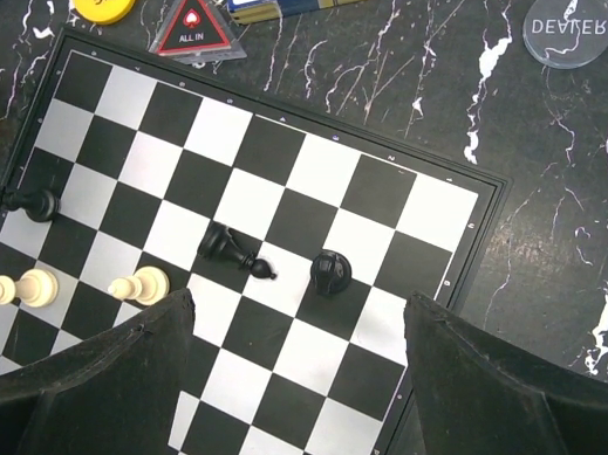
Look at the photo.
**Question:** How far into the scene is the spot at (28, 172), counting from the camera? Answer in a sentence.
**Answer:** In this image, the depth of the spot at (28, 172) is roughly 31.6cm.

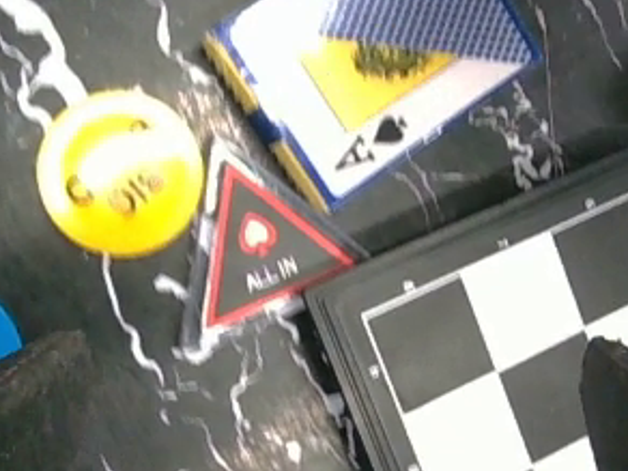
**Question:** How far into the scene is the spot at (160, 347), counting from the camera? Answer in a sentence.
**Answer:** In this image, the depth of the spot at (160, 347) is roughly 27.1cm.

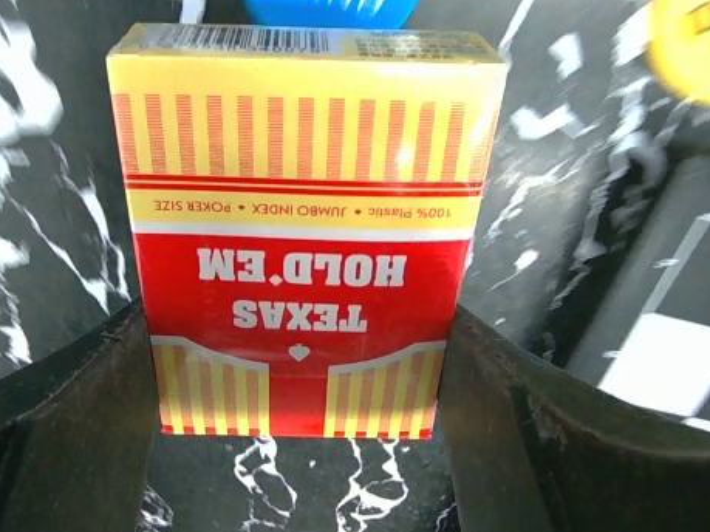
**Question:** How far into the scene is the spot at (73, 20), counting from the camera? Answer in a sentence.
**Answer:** In this image, the depth of the spot at (73, 20) is roughly 16.6cm.

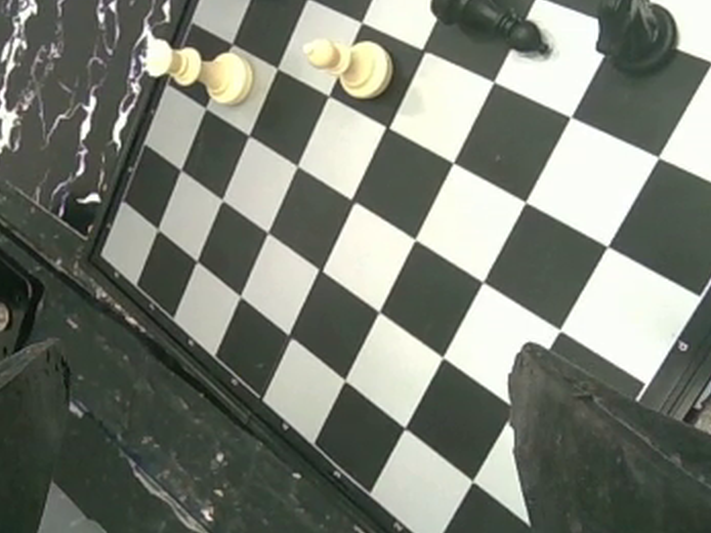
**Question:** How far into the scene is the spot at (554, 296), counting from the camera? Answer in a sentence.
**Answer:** In this image, the depth of the spot at (554, 296) is roughly 30.9cm.

